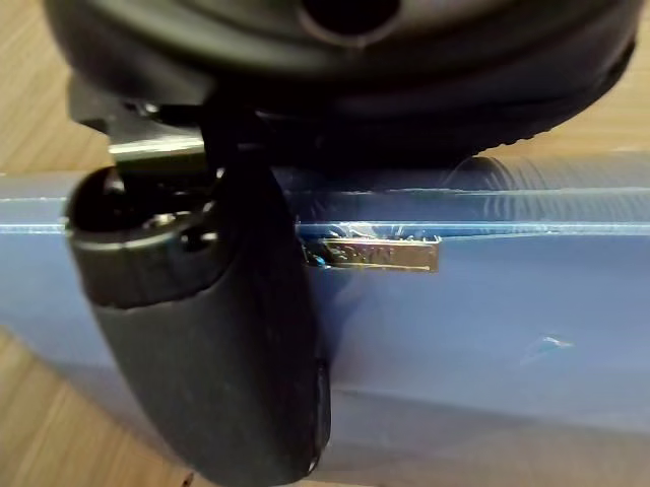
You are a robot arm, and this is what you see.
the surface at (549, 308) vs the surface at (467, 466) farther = surface at (467, 466)
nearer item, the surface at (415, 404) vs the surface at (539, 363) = surface at (539, 363)
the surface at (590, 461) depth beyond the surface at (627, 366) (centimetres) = 4
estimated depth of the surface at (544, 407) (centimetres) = 10
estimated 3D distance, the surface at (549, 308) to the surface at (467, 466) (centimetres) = 12
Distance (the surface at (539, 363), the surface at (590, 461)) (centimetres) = 9
